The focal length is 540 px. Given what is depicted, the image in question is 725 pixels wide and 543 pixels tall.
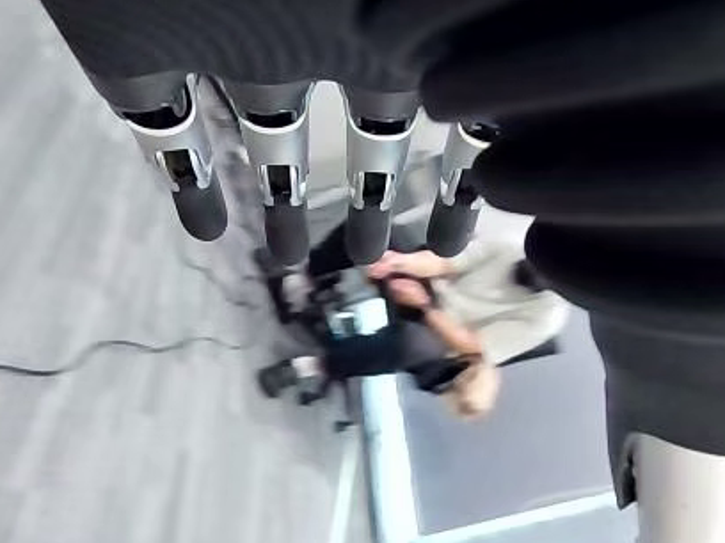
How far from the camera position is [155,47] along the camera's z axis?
0.243 feet

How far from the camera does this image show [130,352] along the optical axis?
3.199 ft

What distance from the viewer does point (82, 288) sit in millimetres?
947

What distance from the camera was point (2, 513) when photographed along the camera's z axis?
662 mm

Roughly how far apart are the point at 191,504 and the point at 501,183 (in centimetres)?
102.9

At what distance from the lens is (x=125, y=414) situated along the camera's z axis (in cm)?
90.8

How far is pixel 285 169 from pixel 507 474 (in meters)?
1.998

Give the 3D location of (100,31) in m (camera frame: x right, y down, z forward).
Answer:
(-0.032, -0.029, 0.073)

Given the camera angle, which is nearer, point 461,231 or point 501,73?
point 501,73

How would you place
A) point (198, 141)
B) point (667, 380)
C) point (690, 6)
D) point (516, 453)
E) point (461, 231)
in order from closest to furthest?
point (690, 6) < point (667, 380) < point (198, 141) < point (461, 231) < point (516, 453)

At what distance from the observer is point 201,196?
0.163 metres

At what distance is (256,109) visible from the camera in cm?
15.5

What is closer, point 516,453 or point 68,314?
point 68,314

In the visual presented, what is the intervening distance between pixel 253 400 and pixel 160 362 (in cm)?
27.8

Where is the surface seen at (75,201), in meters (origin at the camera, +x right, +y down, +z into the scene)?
(-0.509, -0.120, 1.016)

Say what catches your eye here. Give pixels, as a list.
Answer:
- seated person [434, 302]

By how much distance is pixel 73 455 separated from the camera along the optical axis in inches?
31.06

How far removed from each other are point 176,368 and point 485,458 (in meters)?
1.345
